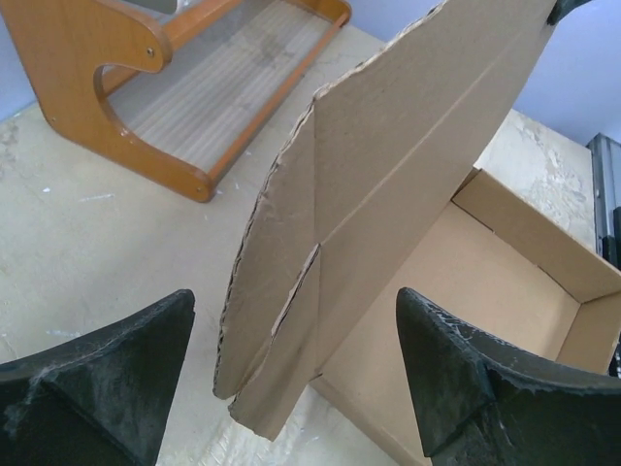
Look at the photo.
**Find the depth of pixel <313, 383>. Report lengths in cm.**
31.6 cm

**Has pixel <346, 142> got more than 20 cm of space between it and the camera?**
no

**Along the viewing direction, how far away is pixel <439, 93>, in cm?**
14.5 cm

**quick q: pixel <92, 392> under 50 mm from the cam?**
no

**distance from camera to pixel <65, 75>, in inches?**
12.9 in

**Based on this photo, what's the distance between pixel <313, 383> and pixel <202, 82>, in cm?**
41.1 cm

